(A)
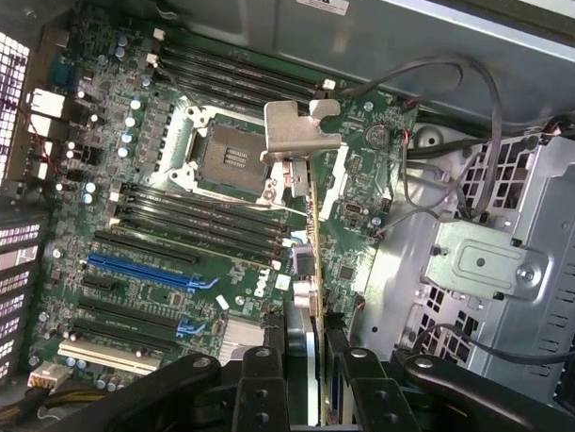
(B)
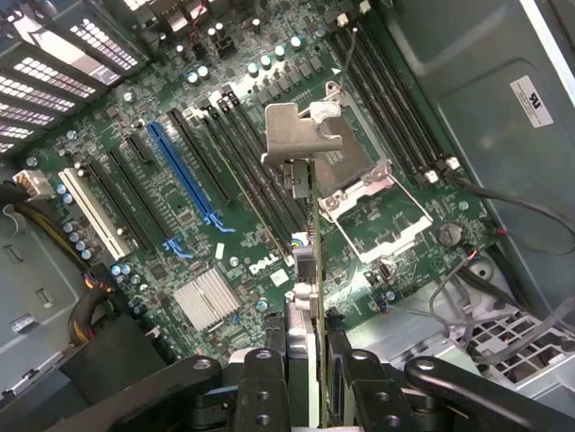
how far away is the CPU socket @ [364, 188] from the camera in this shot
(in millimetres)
roughly 310 millimeters

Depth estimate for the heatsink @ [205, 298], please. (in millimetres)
roughly 319 millimeters

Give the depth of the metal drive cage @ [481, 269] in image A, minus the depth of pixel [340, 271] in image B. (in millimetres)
-67 millimeters

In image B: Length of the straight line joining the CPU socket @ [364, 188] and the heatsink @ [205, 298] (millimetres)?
roughly 164 millimeters

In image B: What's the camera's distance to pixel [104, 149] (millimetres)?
roughly 311 millimeters

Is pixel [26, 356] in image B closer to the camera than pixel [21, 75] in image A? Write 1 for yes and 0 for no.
1

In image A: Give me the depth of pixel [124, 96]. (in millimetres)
roughly 311 millimeters

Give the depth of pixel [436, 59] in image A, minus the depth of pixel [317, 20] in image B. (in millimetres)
-75 millimeters

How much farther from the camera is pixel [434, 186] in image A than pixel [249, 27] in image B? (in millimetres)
46 millimeters

